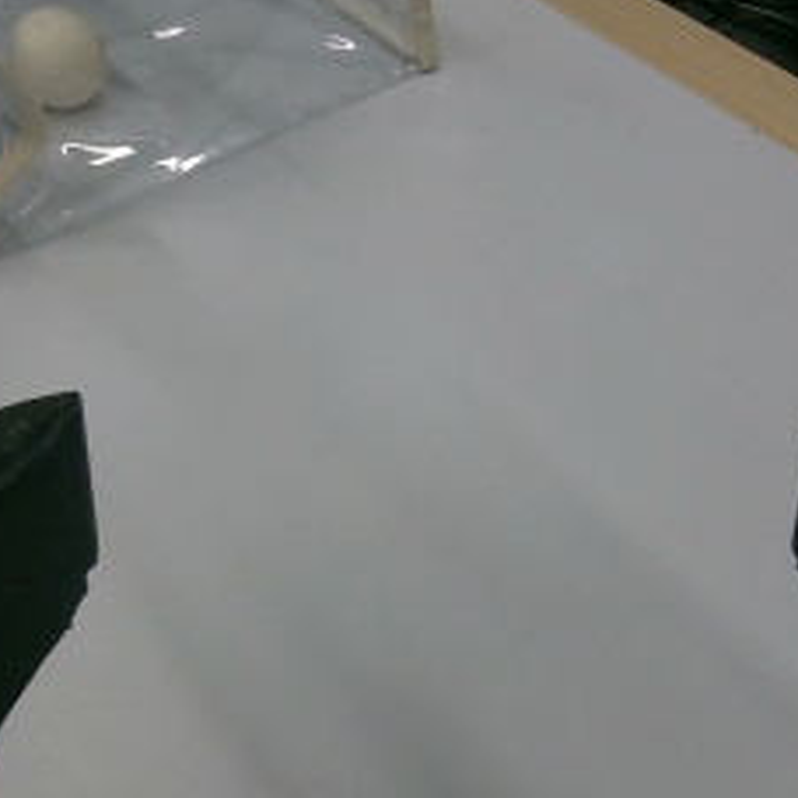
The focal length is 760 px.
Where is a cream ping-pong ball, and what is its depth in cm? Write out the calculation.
Position in the image: (57, 54)
Opposite edges: (21, 20), (96, 94)
Size in the image = sqrt((96 - 21)^2 + (94 - 20)^2) = 105 px
True size: about 4.5 cm
Distance = focal length * true size / size in the image = 760 * 4.5 / 105 = 32.6 cm
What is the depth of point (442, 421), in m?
0.256
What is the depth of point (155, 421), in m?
0.249
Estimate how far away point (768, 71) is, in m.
0.432
